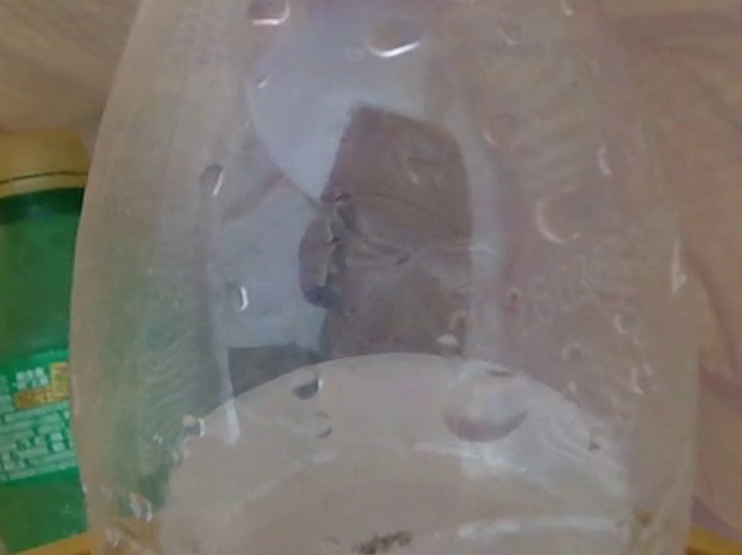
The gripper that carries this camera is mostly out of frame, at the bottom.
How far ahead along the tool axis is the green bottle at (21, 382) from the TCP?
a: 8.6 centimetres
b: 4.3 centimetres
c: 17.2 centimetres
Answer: a: 8.6 centimetres
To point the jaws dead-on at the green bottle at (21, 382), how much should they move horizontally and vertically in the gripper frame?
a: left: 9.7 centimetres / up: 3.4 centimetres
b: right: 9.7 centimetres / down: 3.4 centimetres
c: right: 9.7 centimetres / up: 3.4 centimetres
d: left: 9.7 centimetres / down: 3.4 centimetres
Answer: d: left: 9.7 centimetres / down: 3.4 centimetres
